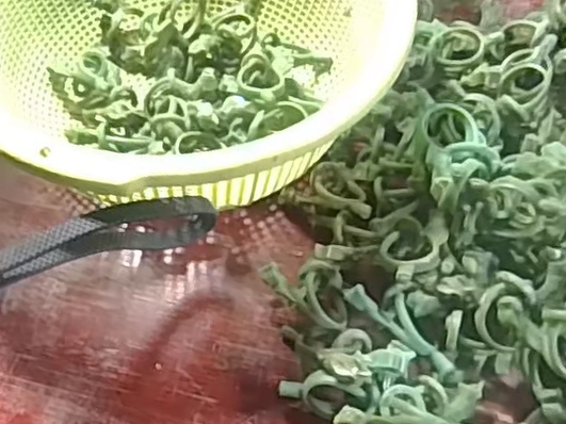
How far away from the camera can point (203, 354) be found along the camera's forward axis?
279 mm

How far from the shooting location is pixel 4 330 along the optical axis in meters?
0.278

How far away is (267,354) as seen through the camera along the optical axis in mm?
280

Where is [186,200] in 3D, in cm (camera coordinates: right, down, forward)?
(-3.8, -0.4, 25.6)

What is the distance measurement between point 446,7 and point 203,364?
0.824ft

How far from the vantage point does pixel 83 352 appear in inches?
10.84

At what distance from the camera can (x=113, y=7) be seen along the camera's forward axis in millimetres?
350

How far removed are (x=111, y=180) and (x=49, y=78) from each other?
0.459 ft

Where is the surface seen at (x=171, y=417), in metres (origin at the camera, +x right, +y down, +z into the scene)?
(-0.045, 0.080, 0.263)

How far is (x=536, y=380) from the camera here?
0.266 metres

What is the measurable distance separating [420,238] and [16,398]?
0.175m

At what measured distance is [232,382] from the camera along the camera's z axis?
27.2cm

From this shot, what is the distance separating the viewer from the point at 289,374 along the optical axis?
27.6 centimetres

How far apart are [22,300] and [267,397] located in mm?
113

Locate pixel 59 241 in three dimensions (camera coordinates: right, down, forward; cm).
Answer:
(-7.7, 1.0, 22.6)

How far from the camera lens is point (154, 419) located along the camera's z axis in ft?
0.859

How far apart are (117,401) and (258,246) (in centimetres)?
9.3

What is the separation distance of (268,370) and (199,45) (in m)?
0.157
